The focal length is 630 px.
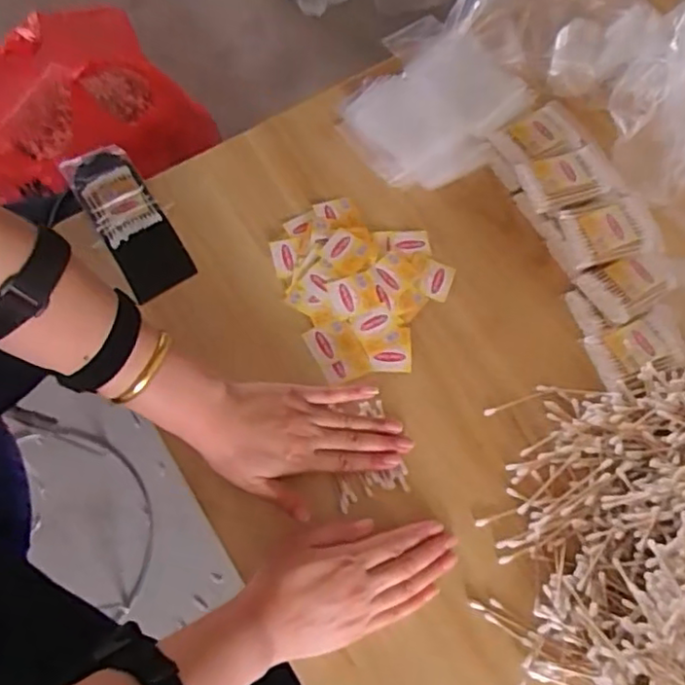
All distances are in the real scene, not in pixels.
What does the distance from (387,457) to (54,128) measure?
86.9 centimetres

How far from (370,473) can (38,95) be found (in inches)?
36.34

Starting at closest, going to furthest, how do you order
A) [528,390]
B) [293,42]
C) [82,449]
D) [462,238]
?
1. [528,390]
2. [462,238]
3. [82,449]
4. [293,42]

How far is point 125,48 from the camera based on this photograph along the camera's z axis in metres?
1.031

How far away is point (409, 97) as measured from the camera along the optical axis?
2.139 ft

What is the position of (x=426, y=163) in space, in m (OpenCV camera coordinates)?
(0.086, -0.181, 0.642)

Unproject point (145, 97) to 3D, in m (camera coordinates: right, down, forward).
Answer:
(-0.326, -0.405, 1.046)

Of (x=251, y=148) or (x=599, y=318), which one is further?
(x=251, y=148)

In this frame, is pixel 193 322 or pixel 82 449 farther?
pixel 82 449

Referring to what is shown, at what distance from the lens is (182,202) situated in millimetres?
630

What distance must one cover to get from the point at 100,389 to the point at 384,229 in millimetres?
320

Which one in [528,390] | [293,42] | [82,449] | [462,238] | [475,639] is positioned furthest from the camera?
[293,42]

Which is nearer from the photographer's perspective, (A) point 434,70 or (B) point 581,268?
(B) point 581,268

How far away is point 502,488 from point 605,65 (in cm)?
46.3

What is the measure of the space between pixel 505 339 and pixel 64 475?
30.58 inches

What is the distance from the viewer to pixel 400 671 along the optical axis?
0.505 meters

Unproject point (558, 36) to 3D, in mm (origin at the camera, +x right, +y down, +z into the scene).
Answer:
(241, -340, 702)

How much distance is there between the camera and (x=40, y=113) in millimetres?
1076

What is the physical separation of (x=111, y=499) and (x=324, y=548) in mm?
661

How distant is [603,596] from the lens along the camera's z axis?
1.642 ft

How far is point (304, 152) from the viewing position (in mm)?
659

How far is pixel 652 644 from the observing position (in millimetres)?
431

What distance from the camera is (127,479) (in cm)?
104.1
